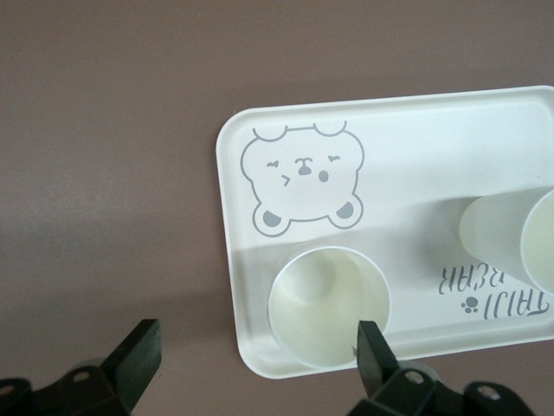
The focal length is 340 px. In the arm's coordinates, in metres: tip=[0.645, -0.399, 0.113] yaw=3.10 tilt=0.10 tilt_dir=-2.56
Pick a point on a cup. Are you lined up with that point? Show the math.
Cup: at (330, 289)
Where the gripper would land: (256, 282)
Offset right in the image ≈ 0.063 m
Offset up in the image ≈ -0.008 m
Image right, in the arm's axes = (cos(yaw), sin(yaw)) = (cos(3.10), sin(3.10)) = (-0.999, 0.042)
Image up, in the arm's axes = (-sin(yaw), cos(yaw)) = (-0.042, -0.999)
Move = offset right × image right + offset up × image up = 0.063 × (-0.999, 0.042) + (-0.008) × (-0.042, -0.999) = (-0.063, 0.011) m
New position = tip + move = (0.645, -0.399) + (-0.063, 0.011) = (0.582, -0.388) m
Length of the move = √((-0.063)² + 0.011²) = 0.064 m
Lined up (within 0.02 m)? 0.064 ≥ 0.02, so no
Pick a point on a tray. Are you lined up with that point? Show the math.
Tray: at (393, 168)
Where the gripper would land: (256, 282)
Offset right in the image ≈ 0.120 m
Offset up in the image ≈ 0.094 m
Image right, in the arm's axes = (cos(yaw), sin(yaw)) = (cos(3.10), sin(3.10)) = (-0.999, 0.042)
Image up, in the arm's axes = (-sin(yaw), cos(yaw)) = (-0.042, -0.999)
Move = offset right × image right + offset up × image up = 0.120 × (-0.999, 0.042) + 0.094 × (-0.042, -0.999) = (-0.124, -0.089) m
New position = tip + move = (0.645, -0.399) + (-0.124, -0.089) = (0.521, -0.488) m
Length of the move = √((-0.124)² + (-0.089)²) = 0.153 m
Lined up (within 0.02 m)? 0.153 ≥ 0.02, so no
